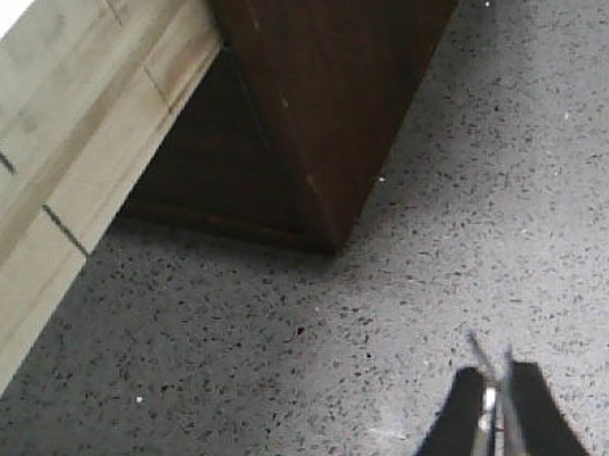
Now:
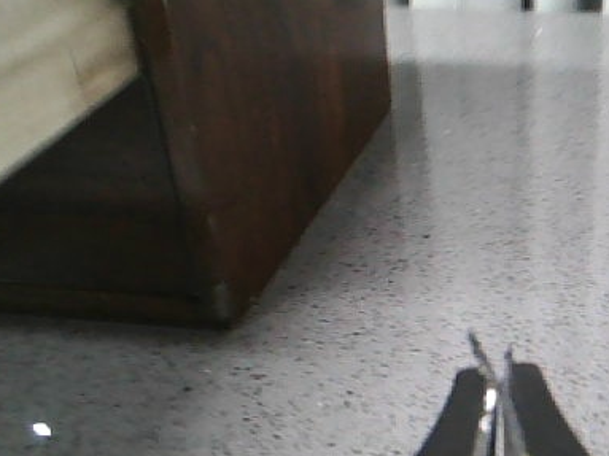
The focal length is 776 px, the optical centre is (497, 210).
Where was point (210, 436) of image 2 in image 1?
[326, 390]
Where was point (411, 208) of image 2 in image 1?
[512, 97]
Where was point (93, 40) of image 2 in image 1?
[169, 42]
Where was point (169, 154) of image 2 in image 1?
[262, 121]
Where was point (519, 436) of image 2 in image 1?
on the gripper
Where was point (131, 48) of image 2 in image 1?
[211, 28]
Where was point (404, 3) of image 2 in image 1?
out of view
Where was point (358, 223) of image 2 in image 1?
[456, 115]
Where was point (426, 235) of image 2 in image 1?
[528, 139]
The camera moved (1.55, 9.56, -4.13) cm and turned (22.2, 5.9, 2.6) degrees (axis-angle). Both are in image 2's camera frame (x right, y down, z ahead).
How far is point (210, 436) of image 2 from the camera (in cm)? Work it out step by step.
In image 1: (326, 390)
Lens distortion: small
Without the rotation = (326, 390) rotated by (-22.2, -5.9, -2.6) degrees = (214, 784)
Disparity in y = 784 - 436 = 348 px
Pixels from centre = 784 - 210 = 574 px
Depth = (focal length * move down - pixels from centre * move ahead) / disparity = (776 * 9.56 - 574 * (-4.13)) / 348 = (7418.56 - (-2370.62)) / 348 = 9789.18 / 348 = 28.1 cm
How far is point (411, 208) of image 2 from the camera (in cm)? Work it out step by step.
In image 1: (512, 97)
Lens distortion: small
Without the rotation = (512, 97) rotated by (-22.2, -5.9, -2.6) degrees = (432, 404)
Disparity in y = 404 - 208 = 196 px
Pixels from centre = 404 - 210 = 194 px
Depth = (focal length * move down - pixels from centre * move ahead) / disparity = (776 * 9.56 - 194 * (-4.13)) / 196 = (7418.56 - (-801.22)) / 196 = 8219.78 / 196 = 41.9 cm
